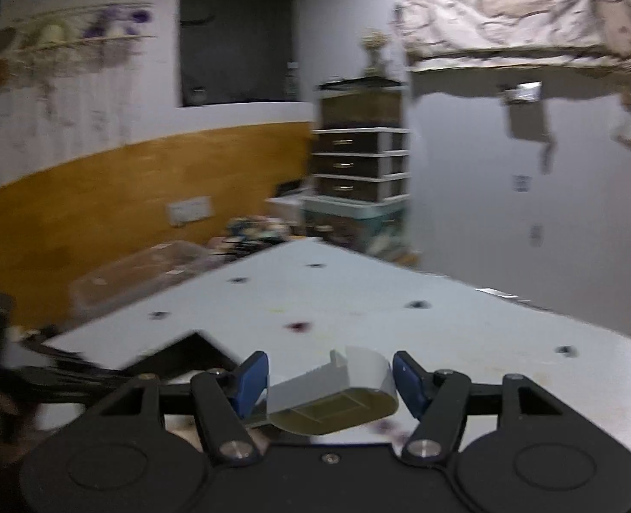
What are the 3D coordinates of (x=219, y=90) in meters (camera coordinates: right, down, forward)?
(-0.430, -0.735, 1.238)

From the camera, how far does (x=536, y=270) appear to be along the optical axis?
3.169 feet

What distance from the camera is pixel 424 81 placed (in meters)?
1.07

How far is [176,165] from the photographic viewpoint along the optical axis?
114.5cm

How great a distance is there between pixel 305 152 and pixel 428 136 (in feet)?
2.15

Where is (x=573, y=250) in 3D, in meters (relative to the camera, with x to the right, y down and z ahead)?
(0.884, -0.040, 0.840)

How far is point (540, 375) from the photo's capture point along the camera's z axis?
318 millimetres

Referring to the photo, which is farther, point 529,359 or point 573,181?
point 573,181

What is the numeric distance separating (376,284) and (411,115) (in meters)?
0.90

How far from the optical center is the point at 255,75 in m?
1.35

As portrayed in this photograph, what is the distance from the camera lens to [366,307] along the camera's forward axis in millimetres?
522

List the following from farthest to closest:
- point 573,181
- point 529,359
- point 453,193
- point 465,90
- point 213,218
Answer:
point 213,218 > point 453,193 > point 465,90 > point 573,181 > point 529,359

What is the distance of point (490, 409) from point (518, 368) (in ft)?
1.16

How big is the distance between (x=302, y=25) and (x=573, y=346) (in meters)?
1.77

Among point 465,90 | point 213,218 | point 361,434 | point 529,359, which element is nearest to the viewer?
point 361,434

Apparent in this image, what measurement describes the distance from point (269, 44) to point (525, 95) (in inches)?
47.58

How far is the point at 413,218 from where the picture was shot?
51.81 inches

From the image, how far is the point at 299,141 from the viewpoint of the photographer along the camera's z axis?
1537mm

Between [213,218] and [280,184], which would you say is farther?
[280,184]

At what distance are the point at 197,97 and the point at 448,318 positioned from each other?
1260mm

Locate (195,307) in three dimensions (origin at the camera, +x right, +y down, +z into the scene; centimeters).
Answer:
(-22.4, 9.1, 56.1)

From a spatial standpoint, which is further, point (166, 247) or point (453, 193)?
point (453, 193)

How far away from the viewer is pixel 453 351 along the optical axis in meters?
0.39
